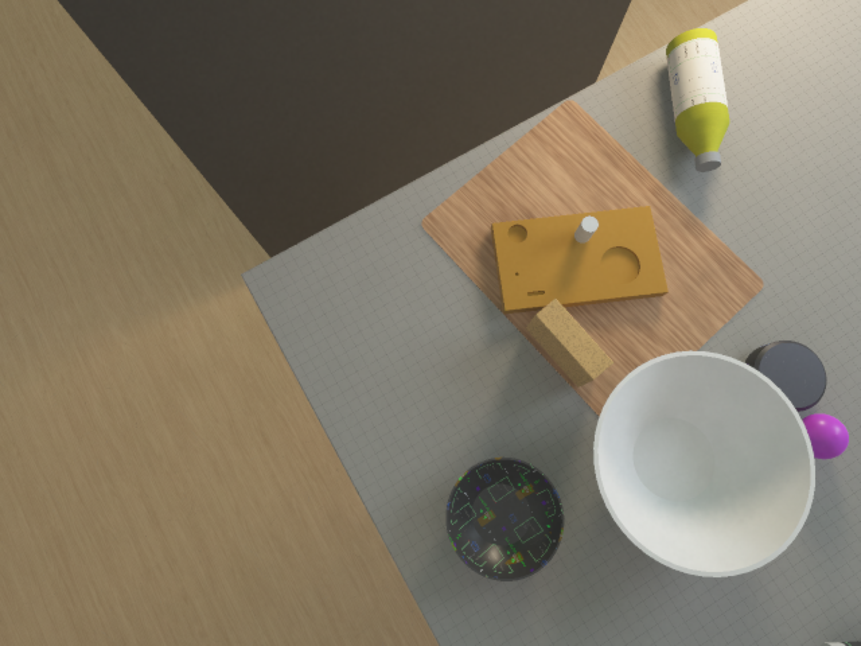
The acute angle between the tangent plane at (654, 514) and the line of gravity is 41°.
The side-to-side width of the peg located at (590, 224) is 2.0 cm.
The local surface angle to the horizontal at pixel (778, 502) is 54°.
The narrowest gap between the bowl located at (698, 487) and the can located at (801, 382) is 3.9 cm.
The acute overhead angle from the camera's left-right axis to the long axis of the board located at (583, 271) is 7°.
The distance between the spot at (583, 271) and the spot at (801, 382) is 28.2 cm.
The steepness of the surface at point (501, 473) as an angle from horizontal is 44°.
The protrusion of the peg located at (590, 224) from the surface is 3.8 cm.
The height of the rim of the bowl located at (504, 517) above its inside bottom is 3.6 cm.
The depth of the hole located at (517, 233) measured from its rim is 0.7 cm.
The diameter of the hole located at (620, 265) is 5.0 cm.
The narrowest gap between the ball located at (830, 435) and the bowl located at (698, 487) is 5.0 cm.
